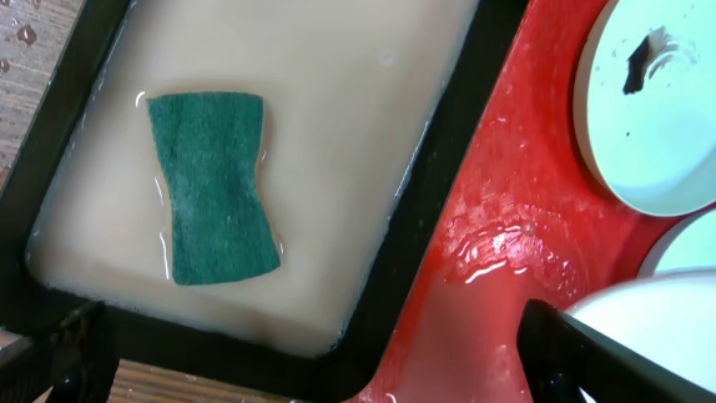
- Are my finger tips less than 0.2 meters off from the green sponge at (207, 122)?
- yes
- How far are you from the red tray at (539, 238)? Measure from the fingertips.
- 0.242 meters
